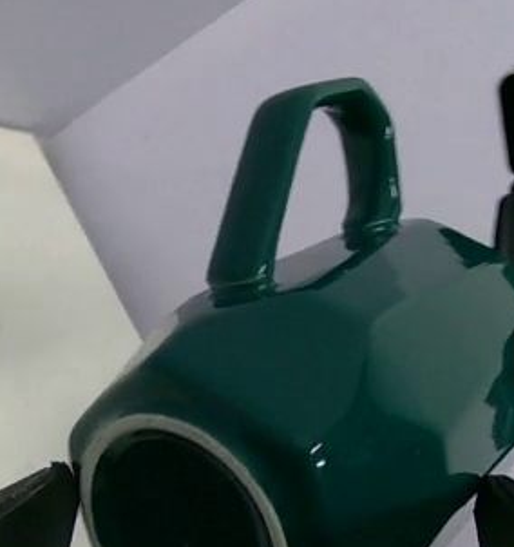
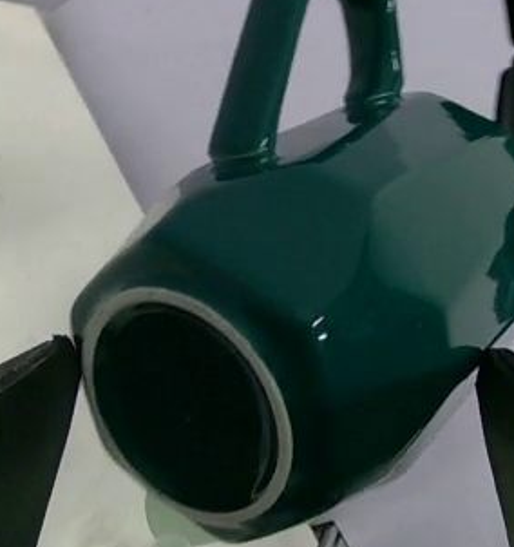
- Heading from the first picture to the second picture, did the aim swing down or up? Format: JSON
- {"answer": "down"}
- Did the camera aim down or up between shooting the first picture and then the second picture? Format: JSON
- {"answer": "down"}
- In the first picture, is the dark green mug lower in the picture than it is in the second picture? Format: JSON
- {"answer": "yes"}
